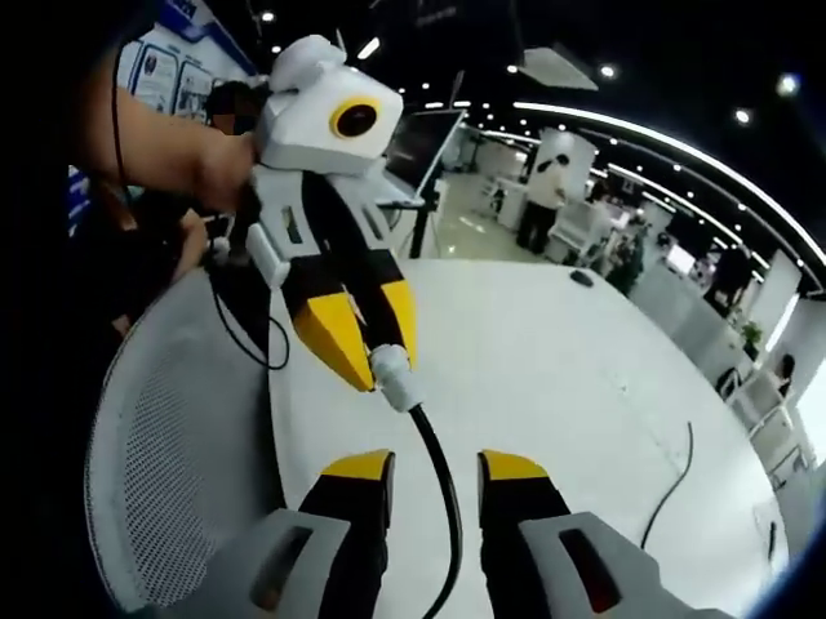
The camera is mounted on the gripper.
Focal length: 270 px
Question: I'm about to grab the gland at 396,377. How wide is it in millimetres?
Answer: To fit around the gland at 396,377, the fingers should spread 16 millimetres.

Question: Can you estimate how long the gland at 396,377 is in millimetres?
Answer: The object referred to as the gland at 396,377 is roughly 31 millimetres long.

